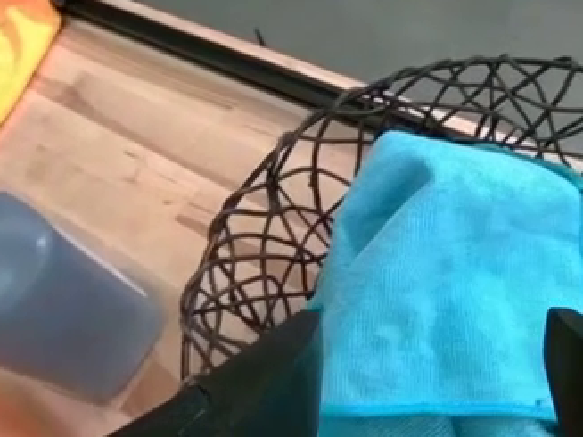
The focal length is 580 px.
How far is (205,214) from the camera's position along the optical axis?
486 millimetres

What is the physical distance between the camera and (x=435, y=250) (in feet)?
0.879

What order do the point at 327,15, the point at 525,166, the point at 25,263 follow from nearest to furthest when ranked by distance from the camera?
1. the point at 525,166
2. the point at 25,263
3. the point at 327,15

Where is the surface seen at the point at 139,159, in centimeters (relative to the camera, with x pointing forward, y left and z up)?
(54.3, 13.0, 5.2)

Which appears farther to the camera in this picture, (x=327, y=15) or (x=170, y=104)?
(x=327, y=15)

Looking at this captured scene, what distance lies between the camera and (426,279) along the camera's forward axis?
0.266 m

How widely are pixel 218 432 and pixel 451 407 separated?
0.205 metres

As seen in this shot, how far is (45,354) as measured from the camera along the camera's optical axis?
0.369 metres

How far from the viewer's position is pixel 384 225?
29.2cm

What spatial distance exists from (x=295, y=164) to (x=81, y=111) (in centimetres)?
24.0

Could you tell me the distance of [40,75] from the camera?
65.0 centimetres

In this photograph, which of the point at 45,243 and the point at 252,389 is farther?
the point at 45,243

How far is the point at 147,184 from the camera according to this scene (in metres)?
0.525

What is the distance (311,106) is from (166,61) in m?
0.177

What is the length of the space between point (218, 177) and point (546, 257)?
0.296m

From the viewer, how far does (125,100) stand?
1.936 ft

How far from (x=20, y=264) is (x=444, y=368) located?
23.9cm

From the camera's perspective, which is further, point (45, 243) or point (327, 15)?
point (327, 15)

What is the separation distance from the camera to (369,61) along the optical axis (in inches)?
69.52

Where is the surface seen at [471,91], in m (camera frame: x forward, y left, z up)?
(0.351, -0.113, 0.079)

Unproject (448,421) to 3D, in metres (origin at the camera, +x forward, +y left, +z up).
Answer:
(0.251, -0.071, -0.092)

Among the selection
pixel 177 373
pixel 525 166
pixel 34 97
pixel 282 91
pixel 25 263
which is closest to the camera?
pixel 525 166

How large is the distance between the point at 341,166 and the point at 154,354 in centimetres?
19.9
